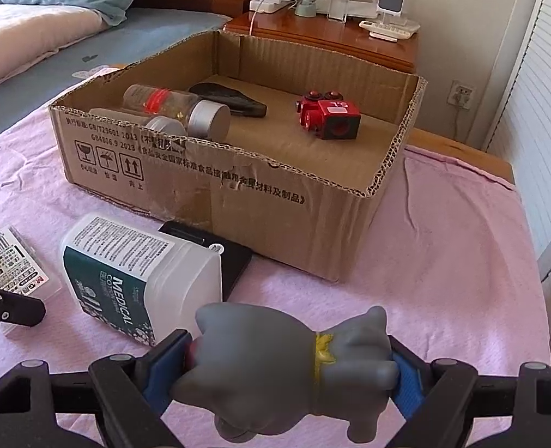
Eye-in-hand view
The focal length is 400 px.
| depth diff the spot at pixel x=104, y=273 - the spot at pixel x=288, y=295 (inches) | -2.8 |
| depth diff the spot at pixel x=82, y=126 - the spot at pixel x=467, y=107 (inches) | -38.2 |
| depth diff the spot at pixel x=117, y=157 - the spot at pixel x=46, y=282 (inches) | 1.5 |
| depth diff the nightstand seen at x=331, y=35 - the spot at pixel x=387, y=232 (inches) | 24.0 |
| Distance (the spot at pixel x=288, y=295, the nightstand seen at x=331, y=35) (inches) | 33.4 |
